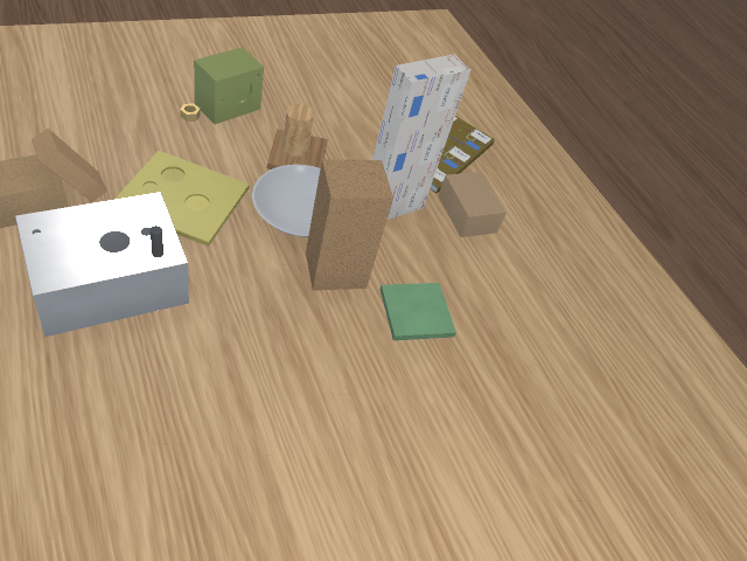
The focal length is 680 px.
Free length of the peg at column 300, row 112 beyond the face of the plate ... 65 millimeters
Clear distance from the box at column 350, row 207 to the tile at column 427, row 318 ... 18 millimeters
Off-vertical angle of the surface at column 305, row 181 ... 55 deg
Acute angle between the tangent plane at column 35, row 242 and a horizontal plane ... 0 deg
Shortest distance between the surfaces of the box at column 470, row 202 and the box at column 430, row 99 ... 34 millimeters
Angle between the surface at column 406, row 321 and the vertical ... 90 deg
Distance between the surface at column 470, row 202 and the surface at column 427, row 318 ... 204 millimeters
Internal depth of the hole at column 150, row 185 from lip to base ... 3 millimeters
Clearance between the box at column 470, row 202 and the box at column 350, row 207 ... 160 millimeters
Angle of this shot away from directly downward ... 41 deg
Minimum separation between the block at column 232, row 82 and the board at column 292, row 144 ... 62 millimeters
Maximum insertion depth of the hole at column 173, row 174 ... 5 millimeters
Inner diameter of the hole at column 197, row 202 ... 32 millimeters
